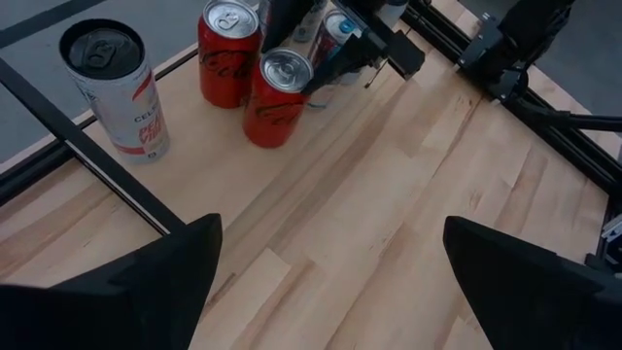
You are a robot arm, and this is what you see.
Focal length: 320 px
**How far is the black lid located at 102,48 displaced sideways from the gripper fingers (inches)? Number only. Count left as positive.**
6.6

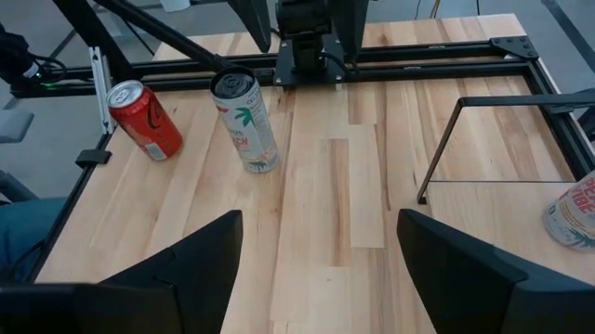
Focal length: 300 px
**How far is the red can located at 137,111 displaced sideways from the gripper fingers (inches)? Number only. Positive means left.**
9.3

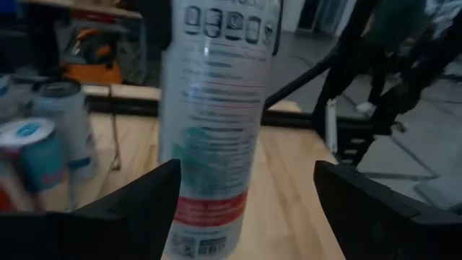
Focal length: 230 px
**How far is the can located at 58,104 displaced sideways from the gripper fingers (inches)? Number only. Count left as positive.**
9.0

